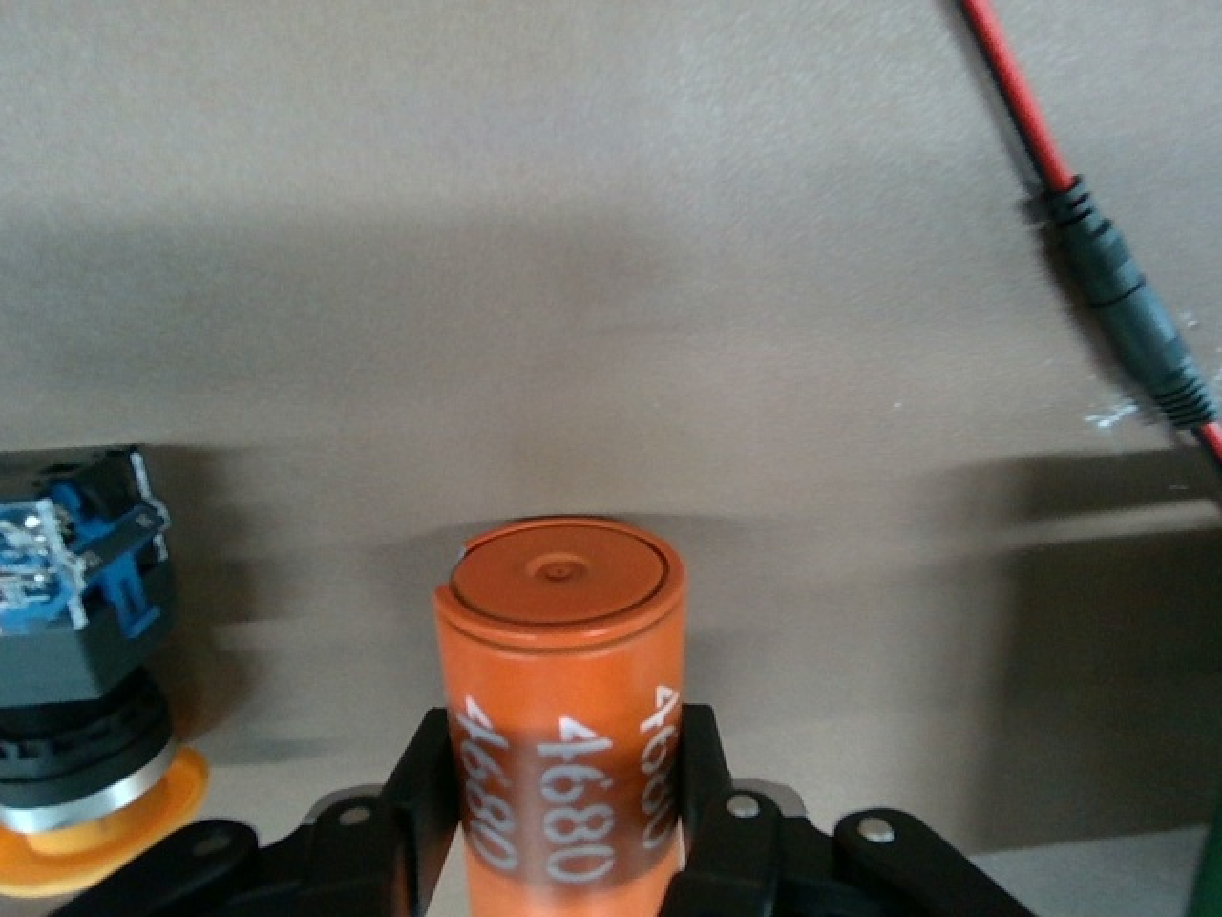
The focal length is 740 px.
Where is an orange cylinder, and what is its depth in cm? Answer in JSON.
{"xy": [558, 610], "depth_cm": 11.7}
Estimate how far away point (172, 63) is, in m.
0.120
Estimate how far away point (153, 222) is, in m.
0.128
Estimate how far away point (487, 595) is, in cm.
12.1
